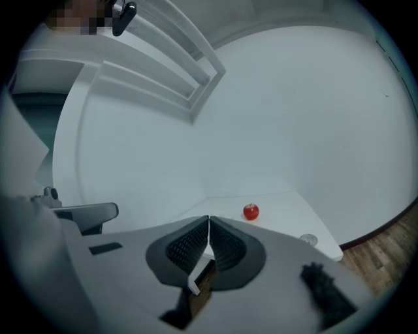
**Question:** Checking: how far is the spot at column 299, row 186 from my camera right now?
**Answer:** 57.9 centimetres.

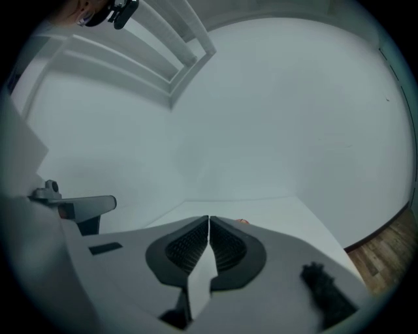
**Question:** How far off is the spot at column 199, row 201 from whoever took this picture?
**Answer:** 74.1 centimetres.

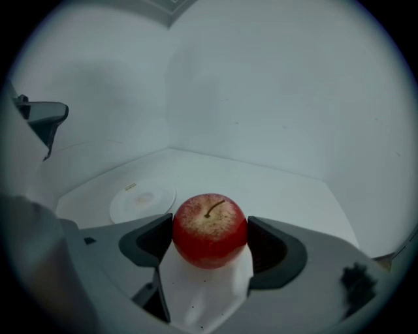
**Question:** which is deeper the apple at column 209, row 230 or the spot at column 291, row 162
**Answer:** The spot at column 291, row 162.

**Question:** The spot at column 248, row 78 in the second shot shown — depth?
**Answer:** 51.6 centimetres.

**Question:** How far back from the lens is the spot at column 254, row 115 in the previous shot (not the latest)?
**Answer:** 53.7 centimetres.

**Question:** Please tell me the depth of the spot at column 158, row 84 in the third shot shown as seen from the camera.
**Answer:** 41.8 centimetres.

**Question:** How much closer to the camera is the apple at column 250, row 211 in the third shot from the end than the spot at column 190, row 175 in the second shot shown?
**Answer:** 32.7 centimetres.

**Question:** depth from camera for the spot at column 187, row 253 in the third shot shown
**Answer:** 6.0 centimetres.

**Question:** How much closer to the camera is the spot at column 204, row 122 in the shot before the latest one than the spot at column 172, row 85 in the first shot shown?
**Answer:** 16.5 centimetres.

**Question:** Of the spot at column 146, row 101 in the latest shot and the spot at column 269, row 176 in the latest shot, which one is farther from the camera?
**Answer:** The spot at column 146, row 101 in the latest shot.

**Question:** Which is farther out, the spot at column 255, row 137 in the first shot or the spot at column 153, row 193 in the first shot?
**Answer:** The spot at column 255, row 137 in the first shot.

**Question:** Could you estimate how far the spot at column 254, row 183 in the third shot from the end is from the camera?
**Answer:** 75.6 centimetres.

